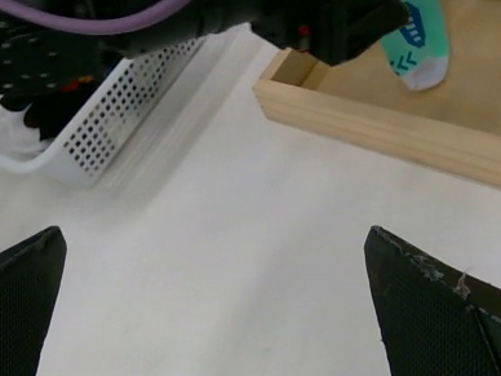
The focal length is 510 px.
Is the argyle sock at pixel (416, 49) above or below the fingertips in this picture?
The argyle sock at pixel (416, 49) appears above the fingertips in the picture.
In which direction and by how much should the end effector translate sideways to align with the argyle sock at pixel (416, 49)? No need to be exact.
Looks like 19 cm right.
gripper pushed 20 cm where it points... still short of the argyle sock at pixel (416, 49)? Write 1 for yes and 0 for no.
1
